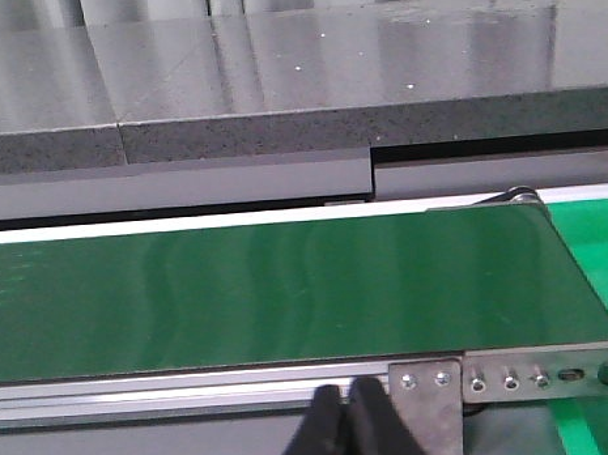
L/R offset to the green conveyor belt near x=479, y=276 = 0.070 m right.
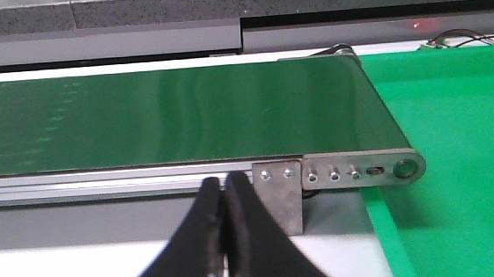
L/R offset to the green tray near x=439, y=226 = 0.153 m right.
